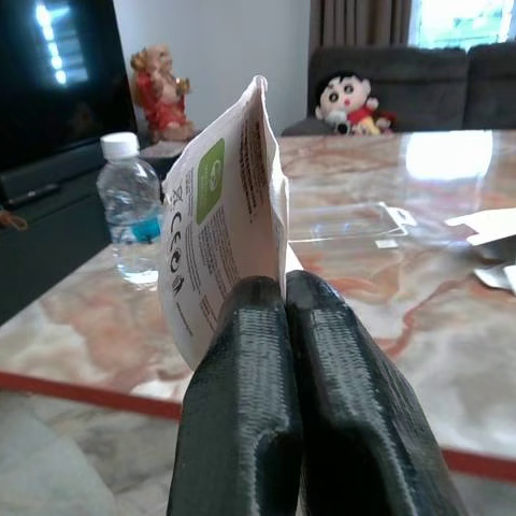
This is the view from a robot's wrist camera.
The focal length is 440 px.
What width must the gripper clear to close on the white cap in millimetres? Tell me briefly.
32 millimeters, roughly.

What's the camera depth reading for the thin white printed paper wrapper in millimetres? Tell me briefly.
Approximately 132 millimeters.

